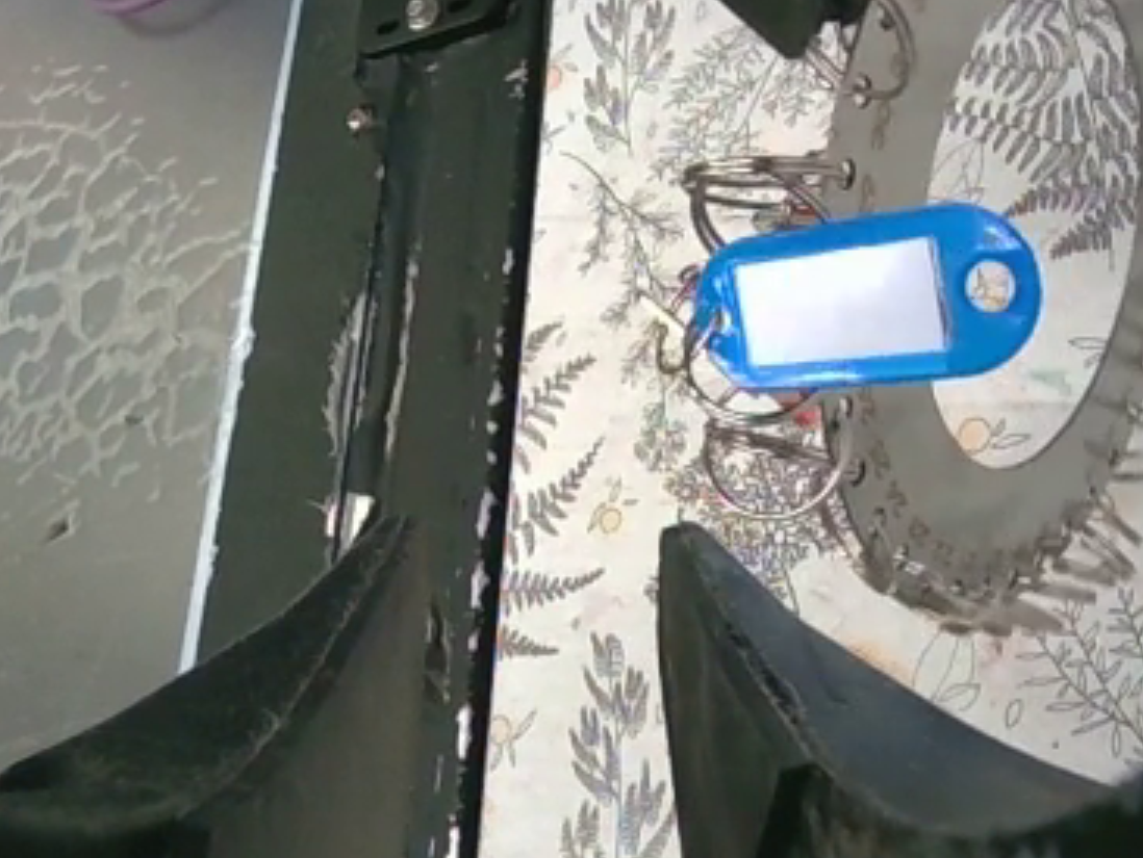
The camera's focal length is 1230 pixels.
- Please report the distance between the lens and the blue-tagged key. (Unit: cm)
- That's 15.3 cm.
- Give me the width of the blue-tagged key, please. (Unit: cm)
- Roughly 2.1 cm.
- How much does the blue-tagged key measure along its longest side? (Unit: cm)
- Somewhere around 4.5 cm.
